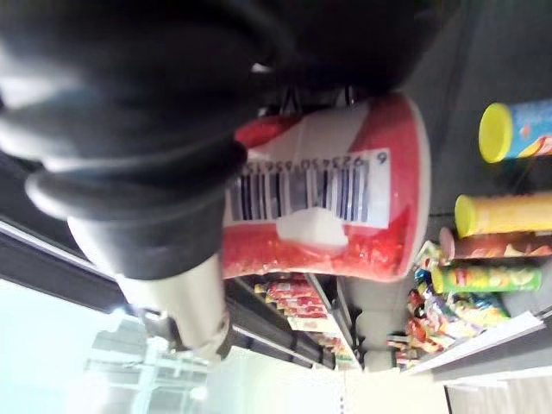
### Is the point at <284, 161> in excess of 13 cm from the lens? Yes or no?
no

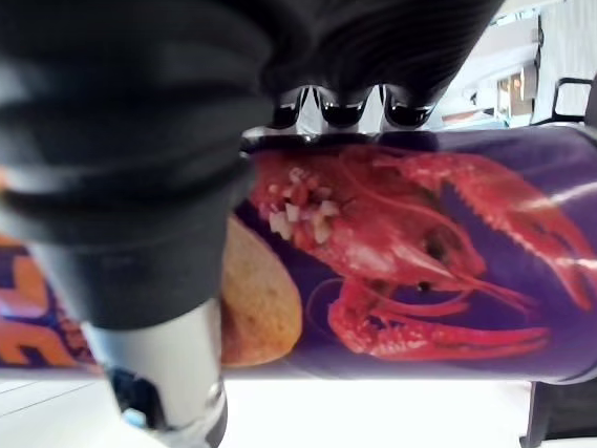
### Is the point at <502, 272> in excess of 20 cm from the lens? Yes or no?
no

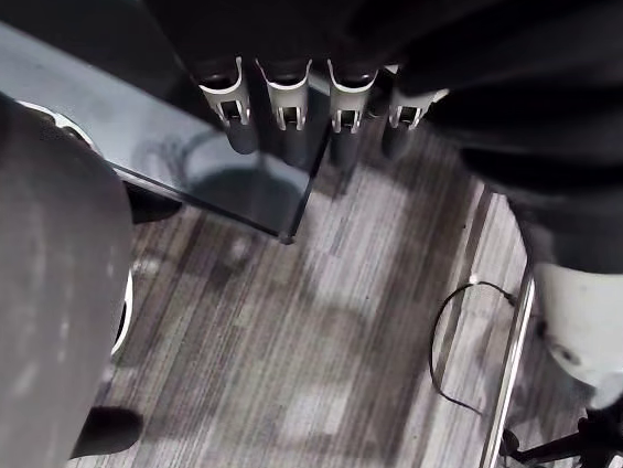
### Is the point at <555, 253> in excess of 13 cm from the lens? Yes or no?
no

